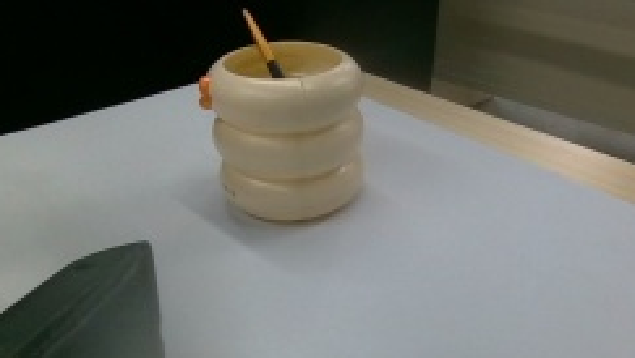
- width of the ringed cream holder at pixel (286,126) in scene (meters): 0.10
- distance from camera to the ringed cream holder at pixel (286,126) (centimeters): 34
